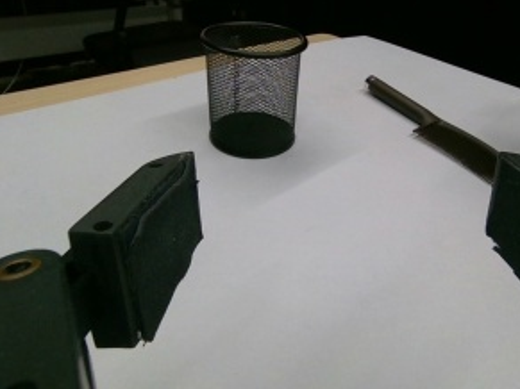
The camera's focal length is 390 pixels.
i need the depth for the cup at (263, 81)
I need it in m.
about 0.314 metres
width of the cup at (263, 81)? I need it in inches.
about 3.0 inches
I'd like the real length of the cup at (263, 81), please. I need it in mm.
about 126 millimetres
